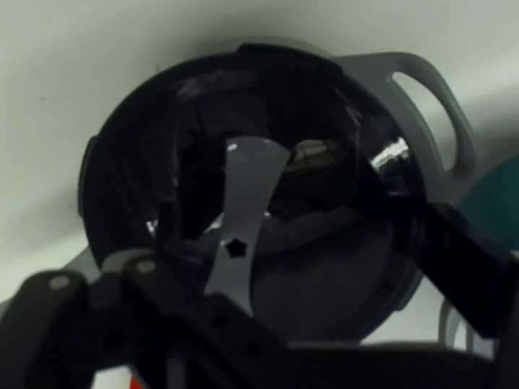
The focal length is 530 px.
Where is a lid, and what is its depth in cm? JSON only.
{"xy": [249, 159], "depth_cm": 15.4}
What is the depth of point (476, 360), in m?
0.093
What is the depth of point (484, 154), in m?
0.237
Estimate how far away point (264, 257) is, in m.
0.162
